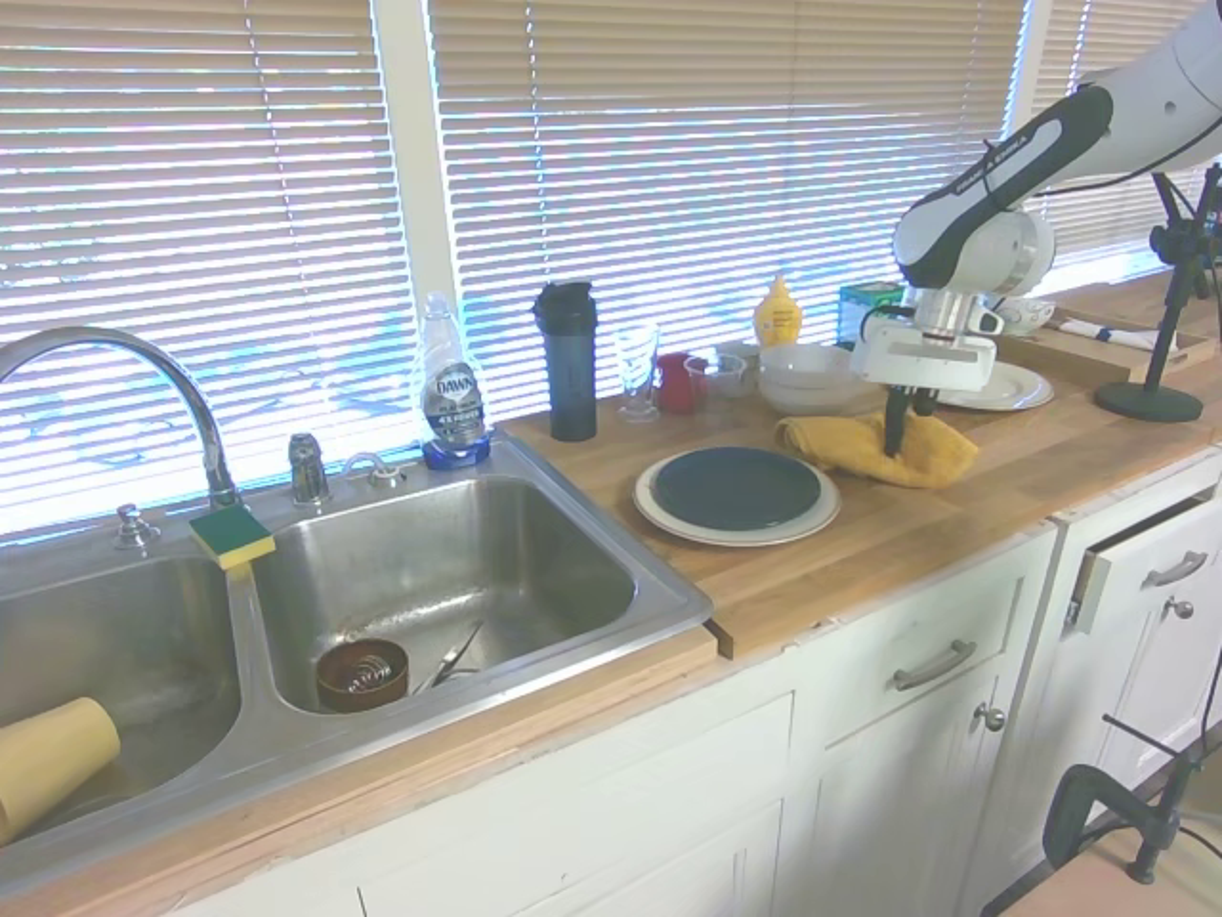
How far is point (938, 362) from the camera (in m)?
0.971
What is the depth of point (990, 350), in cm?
98.2
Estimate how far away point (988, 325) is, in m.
0.956
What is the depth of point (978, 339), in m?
0.964
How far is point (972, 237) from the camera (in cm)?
78.1
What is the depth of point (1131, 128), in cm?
64.5
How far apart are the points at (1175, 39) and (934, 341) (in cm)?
38.7
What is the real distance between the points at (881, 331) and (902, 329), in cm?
3.0
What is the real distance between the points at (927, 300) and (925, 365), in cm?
8.5
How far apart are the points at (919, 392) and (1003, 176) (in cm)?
33.5
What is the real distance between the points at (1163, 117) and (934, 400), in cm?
42.4
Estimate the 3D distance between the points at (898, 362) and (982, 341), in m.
0.117
